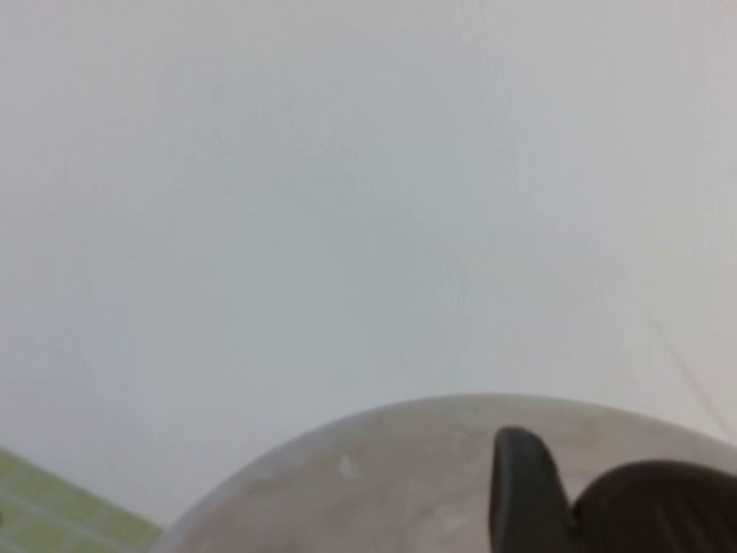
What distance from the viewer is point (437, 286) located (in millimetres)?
396

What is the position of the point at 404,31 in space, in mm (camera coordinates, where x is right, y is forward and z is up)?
(19, 346, 128)

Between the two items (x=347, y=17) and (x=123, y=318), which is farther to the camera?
(x=123, y=318)

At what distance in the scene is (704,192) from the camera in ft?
1.039

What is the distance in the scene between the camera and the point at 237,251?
0.446m

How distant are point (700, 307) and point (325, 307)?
0.211 m

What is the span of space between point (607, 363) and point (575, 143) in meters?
0.115

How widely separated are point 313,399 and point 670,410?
0.728 ft

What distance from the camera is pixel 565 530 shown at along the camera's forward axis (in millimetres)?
85

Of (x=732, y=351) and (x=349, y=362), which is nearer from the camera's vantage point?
(x=732, y=351)

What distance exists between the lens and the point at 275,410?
492 millimetres

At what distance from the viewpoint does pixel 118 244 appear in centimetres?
48.4

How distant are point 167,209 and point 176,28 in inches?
4.47

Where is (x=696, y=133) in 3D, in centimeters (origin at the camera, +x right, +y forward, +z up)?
(14.6, 31.1, 7.0)

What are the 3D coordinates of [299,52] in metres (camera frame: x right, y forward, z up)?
(-0.035, 0.372, 0.127)

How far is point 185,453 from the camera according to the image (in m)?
0.551

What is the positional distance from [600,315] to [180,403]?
0.320 m

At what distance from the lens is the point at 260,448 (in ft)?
1.673

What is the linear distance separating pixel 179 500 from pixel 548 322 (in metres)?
0.350

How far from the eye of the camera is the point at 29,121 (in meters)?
0.468
